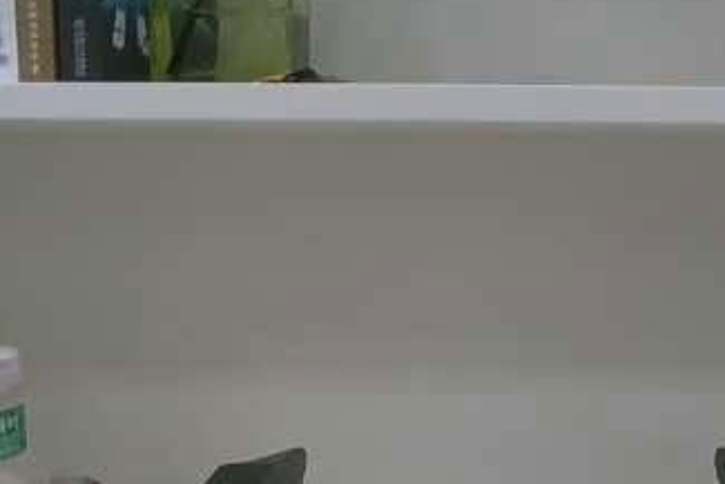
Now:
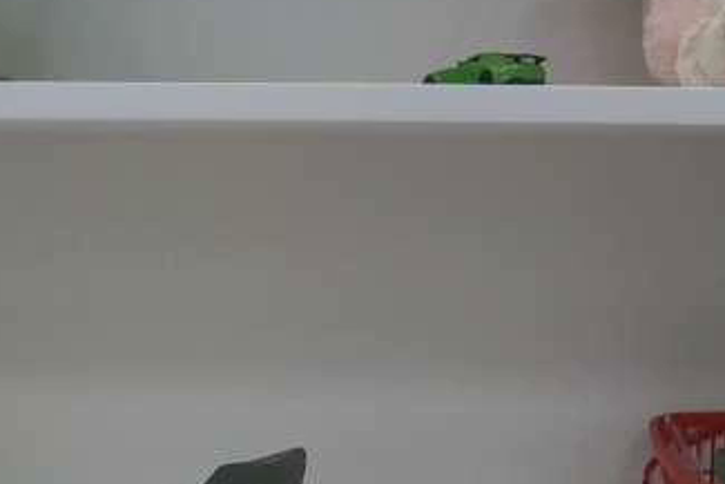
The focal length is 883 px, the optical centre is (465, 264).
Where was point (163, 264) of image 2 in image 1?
[441, 264]
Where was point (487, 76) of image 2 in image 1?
out of view
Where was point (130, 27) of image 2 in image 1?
[416, 30]
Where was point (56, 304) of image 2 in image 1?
[334, 304]
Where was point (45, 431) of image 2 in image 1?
[318, 430]
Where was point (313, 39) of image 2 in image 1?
[595, 42]
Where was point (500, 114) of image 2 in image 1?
out of view
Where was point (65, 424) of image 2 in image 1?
[339, 423]
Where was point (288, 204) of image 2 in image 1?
[567, 204]
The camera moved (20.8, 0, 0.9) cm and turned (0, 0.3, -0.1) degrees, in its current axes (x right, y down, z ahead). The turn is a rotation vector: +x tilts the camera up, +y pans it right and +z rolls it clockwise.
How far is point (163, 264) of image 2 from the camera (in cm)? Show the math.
Match in image 1: (441, 264)
Lens distortion: small
Corrected for the turn = (441, 264) rotated by (0, -0.3, 0.1) degrees = (436, 264)
Disparity in x = 436 - 163 = 273 px
Pixels from centre = 436 - 465 = -29 px
Depth = (focal length * move right - pixels from centre * move ahead) / disparity = (883 * 20.8 - (-29) * 0.9) / 273 = (18366.4 - (-26.1)) / 273 = 18392.5 / 273 = 67.4 cm
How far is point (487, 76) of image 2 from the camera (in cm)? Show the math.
Match in image 1: out of view, so can't triangulate
Depth ≈ 49.0 cm
